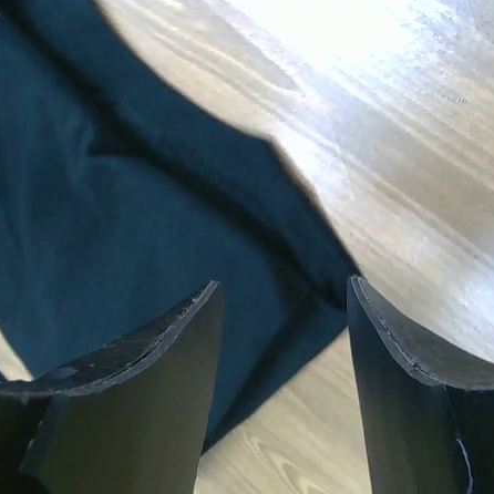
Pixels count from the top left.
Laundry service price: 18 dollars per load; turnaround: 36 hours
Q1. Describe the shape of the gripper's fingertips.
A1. The fingertips taper to narrow, pointed ends.

Q2. need to line the fingers up with the shirt at [109, 217], which way, left or right?
A2. left

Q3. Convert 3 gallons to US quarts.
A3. 12 quarts

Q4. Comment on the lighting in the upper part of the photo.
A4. Bright light reflects off the surface there, leaving a washed-out glare near the top.

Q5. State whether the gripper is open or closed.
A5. The gripper is open, with a clear gap between its two fingers.

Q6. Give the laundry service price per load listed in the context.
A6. 18 dollars per load

